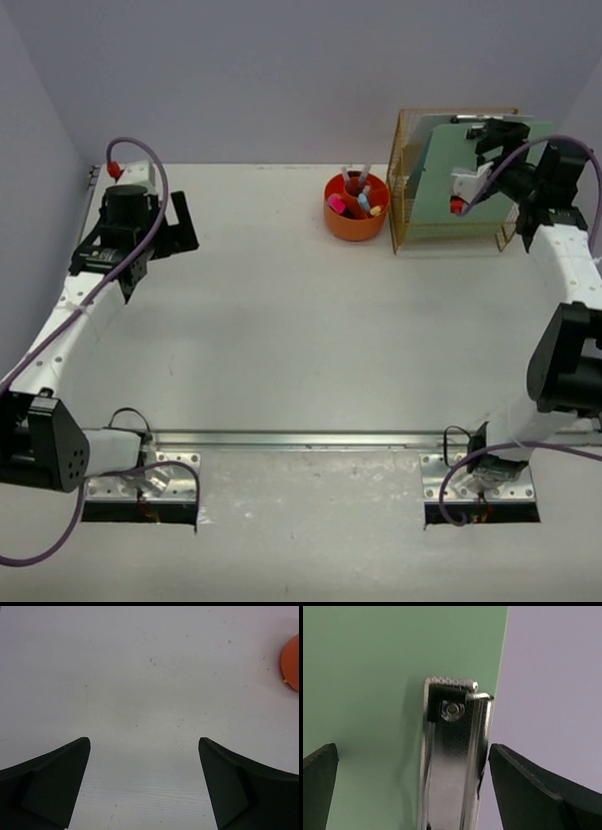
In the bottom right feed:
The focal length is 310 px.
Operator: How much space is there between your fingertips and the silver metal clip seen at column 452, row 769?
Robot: 23 millimeters, roughly.
